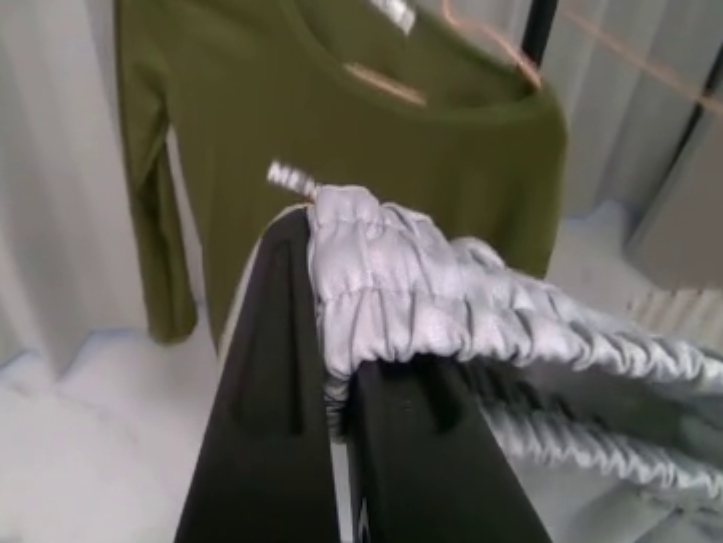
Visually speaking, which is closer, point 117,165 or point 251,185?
point 251,185

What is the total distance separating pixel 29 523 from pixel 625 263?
1.462 metres

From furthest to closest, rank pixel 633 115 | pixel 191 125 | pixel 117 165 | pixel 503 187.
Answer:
1. pixel 633 115
2. pixel 117 165
3. pixel 191 125
4. pixel 503 187

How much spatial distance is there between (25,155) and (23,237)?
15.9cm

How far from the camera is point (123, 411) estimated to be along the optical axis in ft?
4.124

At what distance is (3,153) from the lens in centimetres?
98.9

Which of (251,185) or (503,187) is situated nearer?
(503,187)

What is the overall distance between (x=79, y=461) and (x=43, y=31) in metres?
0.771

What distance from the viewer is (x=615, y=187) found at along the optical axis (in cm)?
182.1

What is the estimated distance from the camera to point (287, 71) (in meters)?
0.504

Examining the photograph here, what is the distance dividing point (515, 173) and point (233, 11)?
9.89 inches

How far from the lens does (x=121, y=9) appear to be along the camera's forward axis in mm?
555

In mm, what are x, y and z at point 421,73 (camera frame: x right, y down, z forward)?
(40, -138, 457)

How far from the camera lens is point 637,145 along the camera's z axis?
5.620ft

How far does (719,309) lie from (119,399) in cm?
105.3

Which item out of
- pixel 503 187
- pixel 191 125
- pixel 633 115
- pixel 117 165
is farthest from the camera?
pixel 633 115

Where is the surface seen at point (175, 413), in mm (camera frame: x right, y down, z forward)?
(-372, 284, 1266)

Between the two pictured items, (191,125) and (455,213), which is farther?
(191,125)

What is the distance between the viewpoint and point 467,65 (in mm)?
439

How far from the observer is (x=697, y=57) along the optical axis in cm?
152.1

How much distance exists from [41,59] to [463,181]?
78.7 cm

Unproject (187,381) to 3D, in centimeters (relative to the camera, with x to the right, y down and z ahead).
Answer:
(-36.3, 23.0, 132.5)

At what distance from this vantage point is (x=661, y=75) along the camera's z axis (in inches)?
59.57
